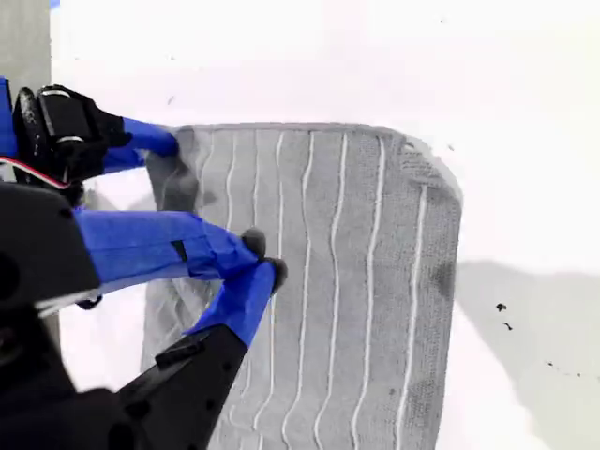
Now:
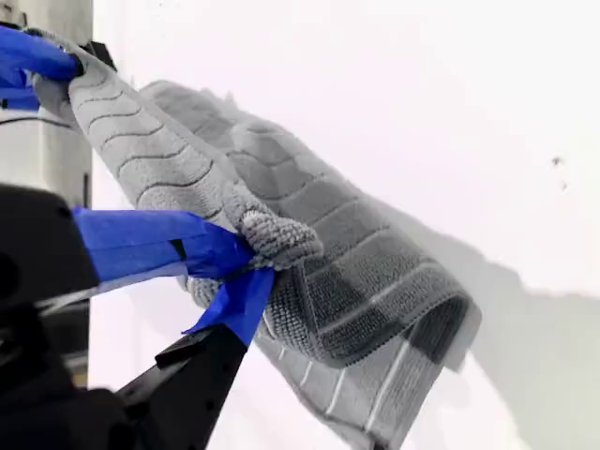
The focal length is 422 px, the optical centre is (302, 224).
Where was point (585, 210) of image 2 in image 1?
[527, 344]
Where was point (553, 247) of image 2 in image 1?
[507, 372]
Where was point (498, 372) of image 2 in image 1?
out of view
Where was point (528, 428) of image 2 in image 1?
out of view
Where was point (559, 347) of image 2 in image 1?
out of view
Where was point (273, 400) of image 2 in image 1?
out of view
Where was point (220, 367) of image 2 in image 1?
on the gripper
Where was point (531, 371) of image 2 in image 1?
out of view
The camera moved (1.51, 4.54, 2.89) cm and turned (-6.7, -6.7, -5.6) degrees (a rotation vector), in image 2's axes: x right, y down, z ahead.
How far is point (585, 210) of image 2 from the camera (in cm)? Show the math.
Match in image 1: (527, 344)
Lens distortion: small
Corrected for the turn = (527, 344) rotated by (6.7, 6.7, 5.6) degrees = (575, 323)
Shift in y = 323 - 210 = 113 px
Pixels from centre = 323 - 224 = 99 px
Depth = (focal length × move down - pixels from centre × move ahead) / shift = (422 × 4.54 - 99 × 2.89) / 113 = (1915.88 - 286.11) / 113 = 1629.77 / 113 = 14.4 cm
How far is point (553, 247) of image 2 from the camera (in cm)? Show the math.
Match in image 1: (507, 372)
Lens distortion: small
Corrected for the turn = (507, 372) rotated by (6.7, 6.7, 5.6) degrees = (549, 348)
Shift in y = 348 - 247 = 101 px
Pixels from centre = 348 - 224 = 124 px
Depth = (focal length × move down - pixels from centre × move ahead) / shift = (422 × 4.54 - 124 × 2.89) / 101 = (1915.88 - 358.36) / 101 = 1557.52 / 101 = 15.4 cm
